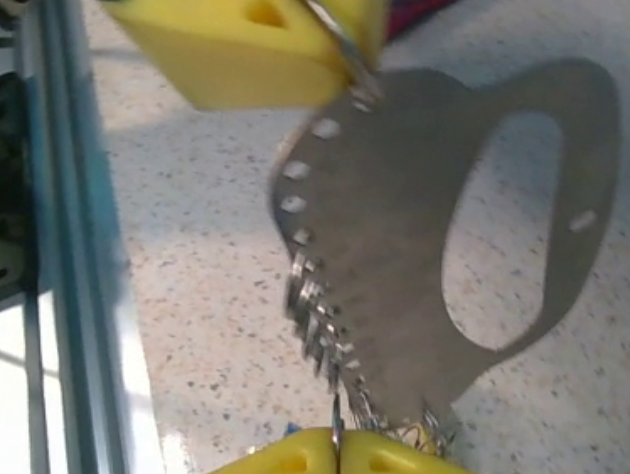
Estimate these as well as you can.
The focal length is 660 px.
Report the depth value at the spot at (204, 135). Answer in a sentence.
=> Looking through the camera, the spot at (204, 135) is about 41.6cm away.
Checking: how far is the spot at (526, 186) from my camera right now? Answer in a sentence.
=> Seen from the camera, the spot at (526, 186) lies at a depth of 33.6cm.
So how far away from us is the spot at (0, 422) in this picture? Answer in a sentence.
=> The range from the camera to the spot at (0, 422) is 33.7cm.
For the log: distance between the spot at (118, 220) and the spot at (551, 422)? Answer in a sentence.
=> As the crow flies, the spot at (118, 220) to the spot at (551, 422) is 26.2cm.
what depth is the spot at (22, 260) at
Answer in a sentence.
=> The spot at (22, 260) lies at roughly 38.2cm from the camera.
